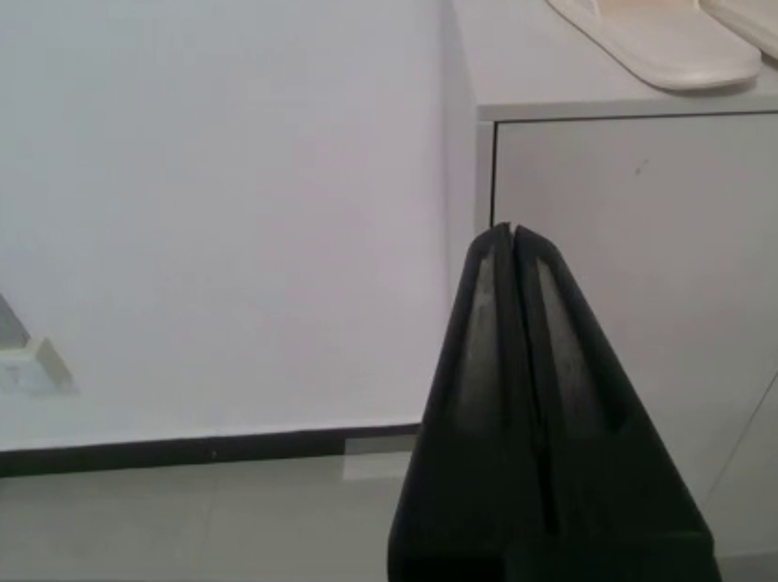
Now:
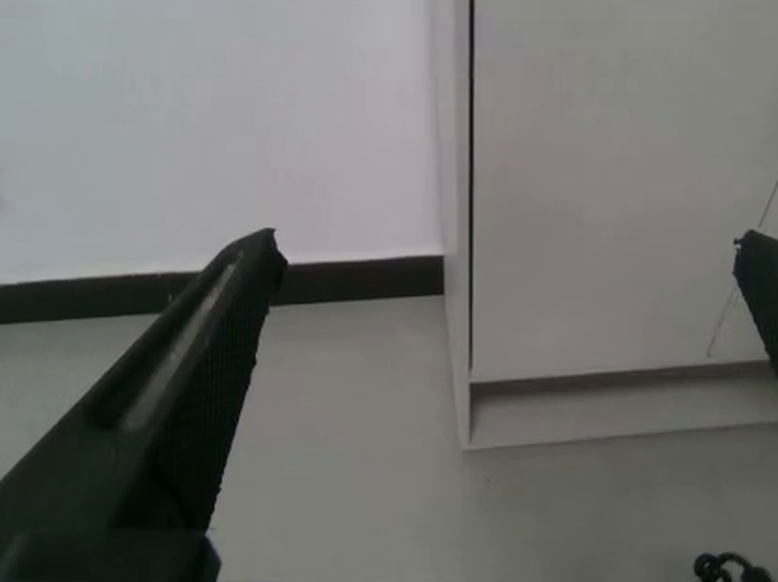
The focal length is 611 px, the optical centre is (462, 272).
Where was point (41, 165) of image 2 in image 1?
[114, 368]
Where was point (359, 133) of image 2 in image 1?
[383, 348]
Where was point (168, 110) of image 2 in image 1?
[225, 334]
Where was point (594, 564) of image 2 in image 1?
out of view
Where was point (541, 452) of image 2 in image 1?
out of view
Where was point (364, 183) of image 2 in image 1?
[384, 379]
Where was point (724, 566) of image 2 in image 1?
out of view
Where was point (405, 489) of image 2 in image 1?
out of view
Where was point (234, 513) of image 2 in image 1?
out of view
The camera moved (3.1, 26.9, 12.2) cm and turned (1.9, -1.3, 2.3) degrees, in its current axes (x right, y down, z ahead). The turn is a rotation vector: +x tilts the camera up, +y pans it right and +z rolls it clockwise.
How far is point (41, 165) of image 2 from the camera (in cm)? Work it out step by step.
In image 1: (114, 368)
Lens distortion: small
Corrected for the turn = (114, 368) rotated by (-1.9, 1.3, -2.3) degrees = (135, 401)
Parallax in y = 401 − 165 = 236 px
Pixels from centre = 401 − 272 = 129 px
Depth = (focal length × move down − pixels from centre × move ahead) / parallax = (611 × 26.9 − 129 × 12.2) / 236 = (16435.9 − 1573.8) / 236 = 14862.1 / 236 = 63.0 cm
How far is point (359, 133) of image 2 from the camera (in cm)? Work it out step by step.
In image 1: (383, 348)
Lens distortion: small
Corrected for the turn = (383, 348) rotated by (-1.9, 1.3, -2.3) degrees = (400, 371)
Parallax in y = 371 − 133 = 238 px
Pixels from centre = 371 − 272 = 99 px
Depth = (focal length × move down − pixels from centre × move ahead) / parallax = (611 × 26.9 − 99 × 12.2) / 238 = (16435.9 − 1207.8) / 238 = 15228.1 / 238 = 64.0 cm
